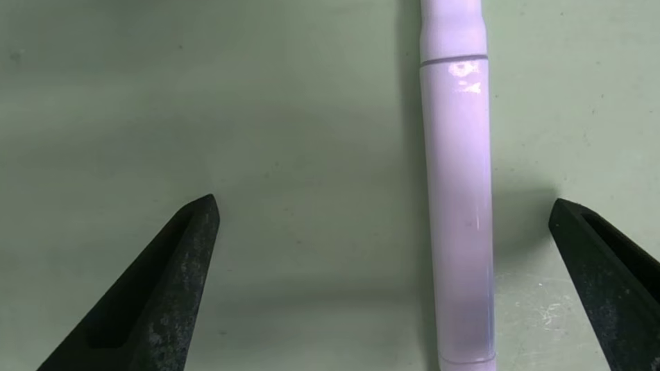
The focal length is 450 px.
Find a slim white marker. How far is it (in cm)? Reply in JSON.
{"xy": [463, 216], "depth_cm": 11.9}
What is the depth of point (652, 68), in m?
0.123
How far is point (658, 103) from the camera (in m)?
0.125
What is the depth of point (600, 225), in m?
0.106
